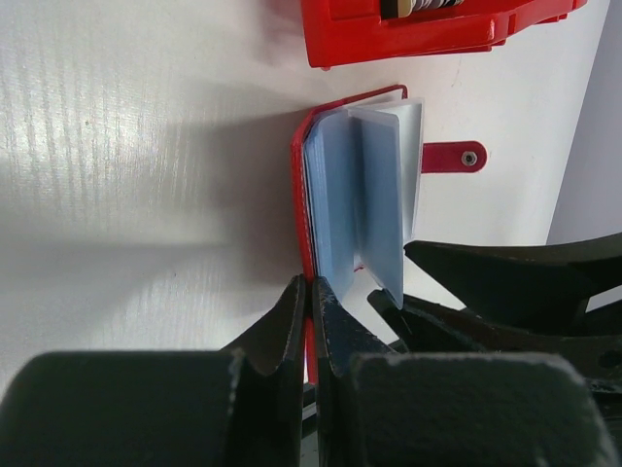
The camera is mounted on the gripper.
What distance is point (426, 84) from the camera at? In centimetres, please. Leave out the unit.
25.0
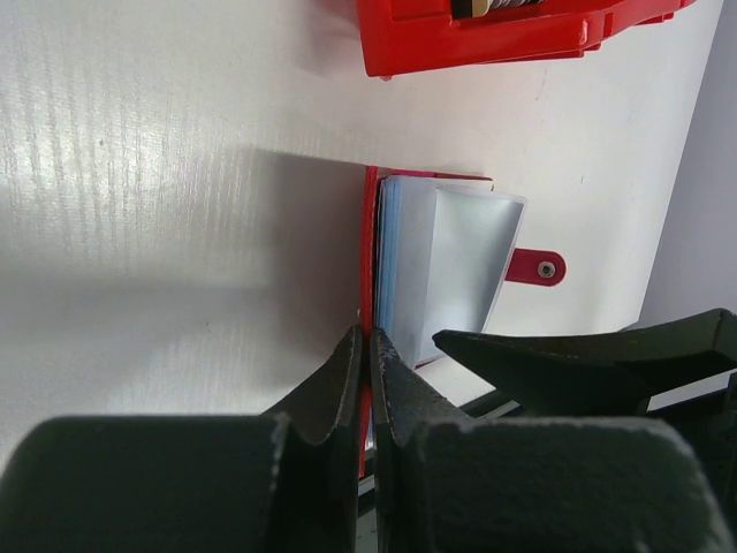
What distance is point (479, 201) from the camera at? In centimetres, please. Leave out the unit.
21.8
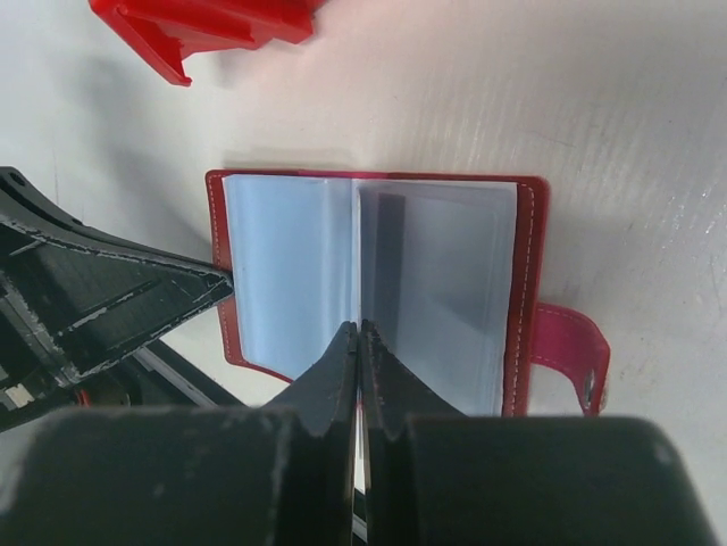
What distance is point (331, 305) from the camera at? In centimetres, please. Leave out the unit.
18.8
